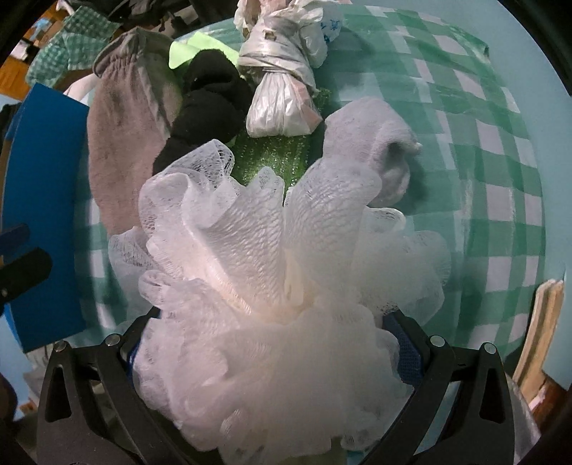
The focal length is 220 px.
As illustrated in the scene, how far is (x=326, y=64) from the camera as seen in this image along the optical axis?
15.7 cm

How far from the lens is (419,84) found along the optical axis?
14.1cm

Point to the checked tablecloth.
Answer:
[501, 179]

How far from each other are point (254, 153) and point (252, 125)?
0.03 meters

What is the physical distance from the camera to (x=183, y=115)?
118 mm

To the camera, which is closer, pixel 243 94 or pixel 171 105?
pixel 243 94

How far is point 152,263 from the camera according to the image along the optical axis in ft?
0.34

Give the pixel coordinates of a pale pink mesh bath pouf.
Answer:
(272,272)

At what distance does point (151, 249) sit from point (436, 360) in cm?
13.4

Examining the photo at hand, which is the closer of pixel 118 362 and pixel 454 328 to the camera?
pixel 118 362

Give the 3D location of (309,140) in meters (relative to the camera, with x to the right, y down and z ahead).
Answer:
(0.024, -0.066, 0.151)

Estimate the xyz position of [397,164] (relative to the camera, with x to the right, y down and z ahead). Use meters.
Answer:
(0.077, -0.043, 0.121)

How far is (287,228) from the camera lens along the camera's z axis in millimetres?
86

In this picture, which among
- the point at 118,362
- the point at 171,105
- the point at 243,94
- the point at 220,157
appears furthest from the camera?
the point at 171,105

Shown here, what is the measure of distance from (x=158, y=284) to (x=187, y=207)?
0.133 ft

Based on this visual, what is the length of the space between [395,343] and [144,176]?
0.648ft

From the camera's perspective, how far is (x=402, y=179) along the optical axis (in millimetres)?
127

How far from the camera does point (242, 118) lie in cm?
13.1

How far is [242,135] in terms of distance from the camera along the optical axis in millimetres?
156
